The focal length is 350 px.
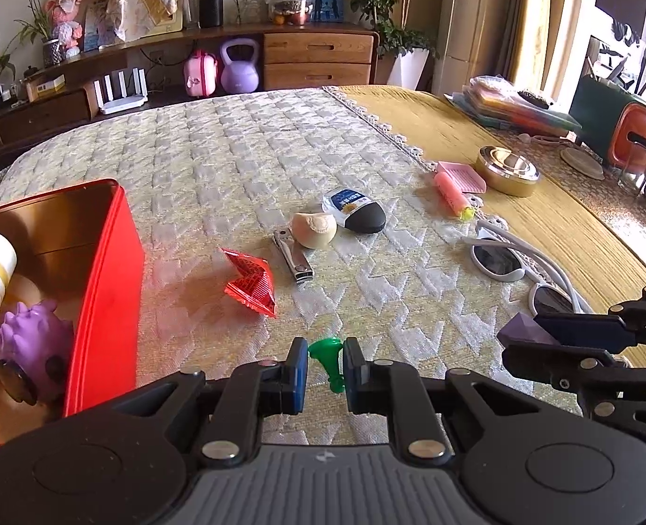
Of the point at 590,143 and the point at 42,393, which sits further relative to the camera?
the point at 590,143

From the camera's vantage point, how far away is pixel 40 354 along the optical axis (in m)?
0.12

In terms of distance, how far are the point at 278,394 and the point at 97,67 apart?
72.11 inches

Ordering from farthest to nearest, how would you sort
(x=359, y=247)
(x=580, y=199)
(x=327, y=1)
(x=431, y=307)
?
(x=327, y=1), (x=580, y=199), (x=359, y=247), (x=431, y=307)

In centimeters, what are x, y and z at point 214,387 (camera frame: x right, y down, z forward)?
(-2.9, 3.3, 8.7)

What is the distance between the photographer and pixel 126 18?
1160 millimetres

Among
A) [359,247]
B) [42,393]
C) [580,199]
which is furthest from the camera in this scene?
[580,199]

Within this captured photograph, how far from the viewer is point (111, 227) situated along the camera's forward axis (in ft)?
0.56

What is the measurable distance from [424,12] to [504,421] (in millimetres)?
1954

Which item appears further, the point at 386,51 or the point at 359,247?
the point at 386,51

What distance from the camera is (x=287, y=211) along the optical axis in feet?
0.93

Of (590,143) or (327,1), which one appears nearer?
(590,143)

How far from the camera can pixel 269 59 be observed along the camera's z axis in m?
1.34

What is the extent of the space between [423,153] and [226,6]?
163.7 cm

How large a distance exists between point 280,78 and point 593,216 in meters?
1.42

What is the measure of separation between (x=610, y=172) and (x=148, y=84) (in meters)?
1.90

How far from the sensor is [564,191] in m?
0.36

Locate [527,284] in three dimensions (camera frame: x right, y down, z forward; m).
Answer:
(0.157, 0.017, 0.237)

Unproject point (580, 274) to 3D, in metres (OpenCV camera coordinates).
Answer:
(0.226, 0.010, 0.249)

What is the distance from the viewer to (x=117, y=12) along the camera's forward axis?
1118 mm

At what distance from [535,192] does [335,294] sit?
28.2 cm

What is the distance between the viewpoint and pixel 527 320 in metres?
0.15

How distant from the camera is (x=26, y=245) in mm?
209
